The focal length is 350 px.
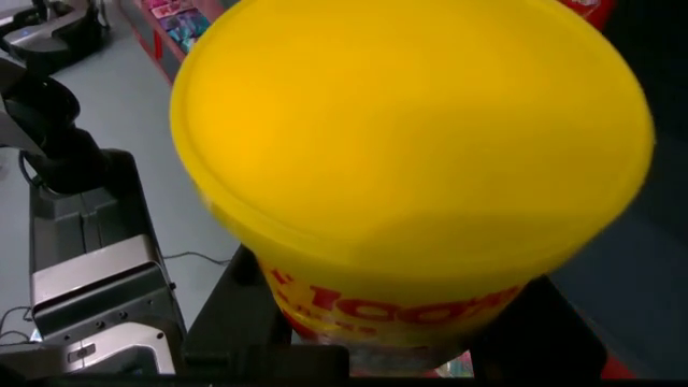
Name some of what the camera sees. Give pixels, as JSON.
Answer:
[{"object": "lid", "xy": [409, 151]}]

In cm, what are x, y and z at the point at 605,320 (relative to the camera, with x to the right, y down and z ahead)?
(20.7, 9.9, 27.9)

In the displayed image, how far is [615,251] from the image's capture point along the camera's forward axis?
1.043 feet

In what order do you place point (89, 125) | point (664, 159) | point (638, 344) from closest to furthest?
point (638, 344)
point (664, 159)
point (89, 125)

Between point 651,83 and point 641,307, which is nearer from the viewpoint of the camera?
point 641,307

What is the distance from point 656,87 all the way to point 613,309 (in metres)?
0.284

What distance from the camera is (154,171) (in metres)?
1.672

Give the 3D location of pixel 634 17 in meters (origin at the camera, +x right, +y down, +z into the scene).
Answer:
(0.326, -0.201, 0.396)

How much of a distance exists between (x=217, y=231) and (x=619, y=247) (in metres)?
1.370

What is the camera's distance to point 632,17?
1.303 feet

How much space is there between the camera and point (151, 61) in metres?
2.201

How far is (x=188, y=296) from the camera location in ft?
4.287

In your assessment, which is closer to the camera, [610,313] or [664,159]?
[610,313]

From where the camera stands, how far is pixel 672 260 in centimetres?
31.1

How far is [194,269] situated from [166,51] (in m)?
1.349

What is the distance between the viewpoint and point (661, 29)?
1.253 feet

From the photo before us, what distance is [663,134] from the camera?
1.320 feet
